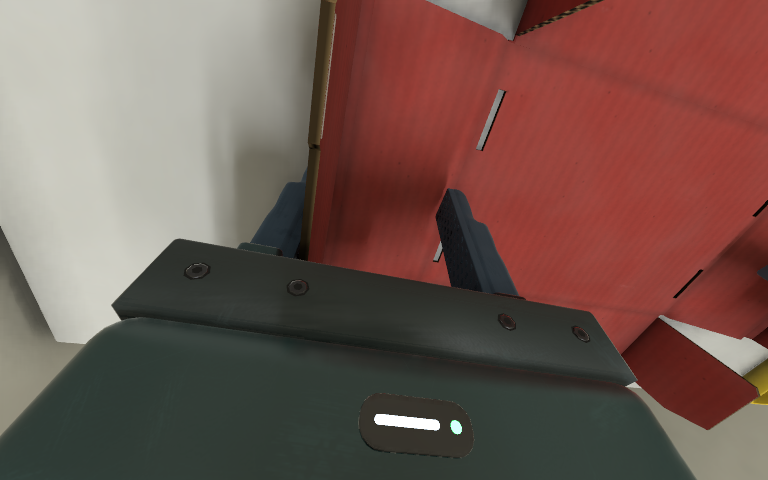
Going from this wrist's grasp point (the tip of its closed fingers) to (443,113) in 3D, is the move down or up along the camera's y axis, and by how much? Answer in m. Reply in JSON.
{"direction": "up", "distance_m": 0.041}

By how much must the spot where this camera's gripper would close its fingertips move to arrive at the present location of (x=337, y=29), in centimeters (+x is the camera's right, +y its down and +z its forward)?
(-1.2, -1.9, -9.1)

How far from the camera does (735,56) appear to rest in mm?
150

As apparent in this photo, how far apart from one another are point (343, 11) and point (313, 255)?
0.071 metres

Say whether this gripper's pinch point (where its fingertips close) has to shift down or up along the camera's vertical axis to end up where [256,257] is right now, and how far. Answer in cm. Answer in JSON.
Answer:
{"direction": "down", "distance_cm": 3.2}

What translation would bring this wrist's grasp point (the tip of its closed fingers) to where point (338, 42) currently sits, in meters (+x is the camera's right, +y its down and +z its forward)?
(-0.013, -0.020, -0.086)

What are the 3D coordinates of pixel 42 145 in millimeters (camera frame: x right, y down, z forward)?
(-184, -51, 146)

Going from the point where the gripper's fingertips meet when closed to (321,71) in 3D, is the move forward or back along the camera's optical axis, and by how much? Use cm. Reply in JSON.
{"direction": "back", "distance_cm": 9.2}

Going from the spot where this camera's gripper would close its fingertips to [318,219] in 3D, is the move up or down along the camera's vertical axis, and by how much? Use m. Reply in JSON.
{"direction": "down", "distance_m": 0.020}

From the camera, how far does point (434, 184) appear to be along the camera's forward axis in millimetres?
169

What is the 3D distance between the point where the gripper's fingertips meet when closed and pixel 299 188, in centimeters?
5.4

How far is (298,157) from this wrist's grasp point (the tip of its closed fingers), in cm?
5.8

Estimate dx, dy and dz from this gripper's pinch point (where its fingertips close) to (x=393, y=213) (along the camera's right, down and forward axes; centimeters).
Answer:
(0.4, 1.1, 1.9)

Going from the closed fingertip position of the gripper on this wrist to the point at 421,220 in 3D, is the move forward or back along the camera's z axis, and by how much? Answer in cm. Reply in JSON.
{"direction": "forward", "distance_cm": 3.0}

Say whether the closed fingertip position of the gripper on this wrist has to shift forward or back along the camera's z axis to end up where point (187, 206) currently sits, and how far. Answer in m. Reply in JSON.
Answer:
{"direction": "forward", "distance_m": 0.019}

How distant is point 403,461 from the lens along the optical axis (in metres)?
0.040

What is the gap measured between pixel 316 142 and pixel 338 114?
0.037 meters

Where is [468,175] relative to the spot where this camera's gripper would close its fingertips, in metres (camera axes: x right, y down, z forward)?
(0.052, -0.013, 0.022)

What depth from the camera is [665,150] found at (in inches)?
6.88
